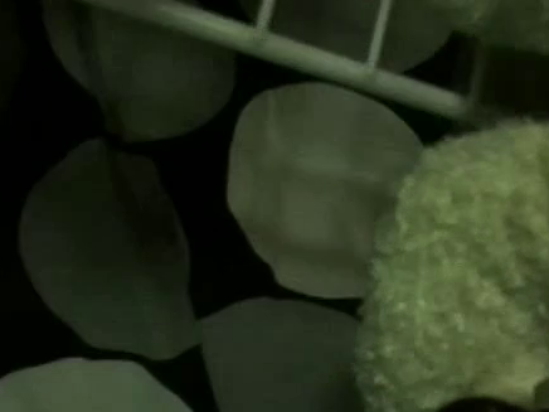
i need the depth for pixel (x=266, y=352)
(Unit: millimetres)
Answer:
360
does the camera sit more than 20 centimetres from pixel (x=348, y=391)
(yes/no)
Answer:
Yes
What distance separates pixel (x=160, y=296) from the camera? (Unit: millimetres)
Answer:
358
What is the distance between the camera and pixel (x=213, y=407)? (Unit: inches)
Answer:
14.3
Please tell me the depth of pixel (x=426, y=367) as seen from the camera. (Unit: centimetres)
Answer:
16.5
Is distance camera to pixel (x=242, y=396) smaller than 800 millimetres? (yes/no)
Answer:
Yes
